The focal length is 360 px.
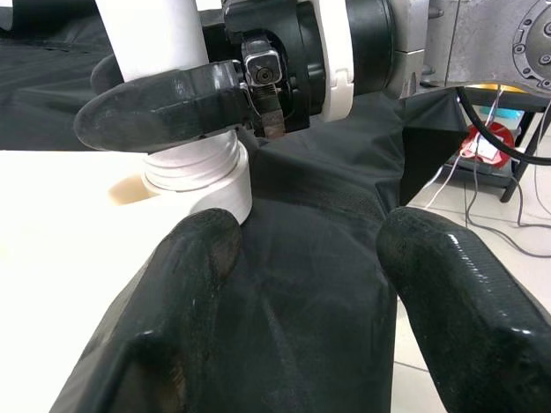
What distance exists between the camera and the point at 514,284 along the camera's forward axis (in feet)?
0.197

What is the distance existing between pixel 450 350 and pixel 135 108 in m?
0.113

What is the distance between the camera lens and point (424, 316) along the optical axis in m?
0.075

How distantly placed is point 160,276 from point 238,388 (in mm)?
78

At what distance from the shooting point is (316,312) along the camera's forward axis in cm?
14.3

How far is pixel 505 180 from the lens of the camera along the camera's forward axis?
972mm

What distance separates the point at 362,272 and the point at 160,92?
0.356 ft

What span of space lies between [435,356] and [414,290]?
1.5 centimetres

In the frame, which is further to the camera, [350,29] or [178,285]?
[350,29]

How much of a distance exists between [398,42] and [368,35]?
14mm

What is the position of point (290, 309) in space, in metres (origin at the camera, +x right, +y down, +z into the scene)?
(0.006, 0.042, 0.145)

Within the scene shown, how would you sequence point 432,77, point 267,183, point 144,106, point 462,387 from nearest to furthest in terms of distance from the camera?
1. point 462,387
2. point 144,106
3. point 432,77
4. point 267,183

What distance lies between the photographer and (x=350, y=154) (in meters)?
0.227

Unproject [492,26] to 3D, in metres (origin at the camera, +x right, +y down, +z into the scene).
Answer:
(0.087, -0.072, 0.141)

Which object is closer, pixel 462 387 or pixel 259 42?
pixel 462 387

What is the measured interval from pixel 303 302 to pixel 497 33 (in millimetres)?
134

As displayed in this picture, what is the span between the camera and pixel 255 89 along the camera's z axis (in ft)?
0.425

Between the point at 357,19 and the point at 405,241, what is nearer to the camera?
the point at 405,241

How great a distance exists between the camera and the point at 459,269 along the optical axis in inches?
2.54

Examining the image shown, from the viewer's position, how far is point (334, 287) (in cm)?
15.2

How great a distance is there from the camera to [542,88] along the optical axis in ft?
0.488

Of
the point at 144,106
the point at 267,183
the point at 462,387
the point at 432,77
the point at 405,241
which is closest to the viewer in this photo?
the point at 462,387

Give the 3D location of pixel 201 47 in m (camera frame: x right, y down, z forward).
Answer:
(-0.027, -0.059, 0.132)
